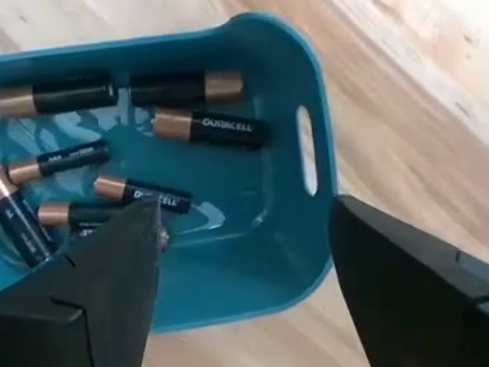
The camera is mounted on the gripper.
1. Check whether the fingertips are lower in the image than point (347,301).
No.
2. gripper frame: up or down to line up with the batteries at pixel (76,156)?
In the end effector's frame, pointing straight at the batteries at pixel (76,156) requires the gripper to move down.
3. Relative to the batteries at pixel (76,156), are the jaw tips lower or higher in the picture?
In the picture, the jaw tips appear lower than the batteries at pixel (76,156).
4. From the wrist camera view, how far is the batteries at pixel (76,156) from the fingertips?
The gap between the jaw tips and the batteries at pixel (76,156) is about 11.9 cm.
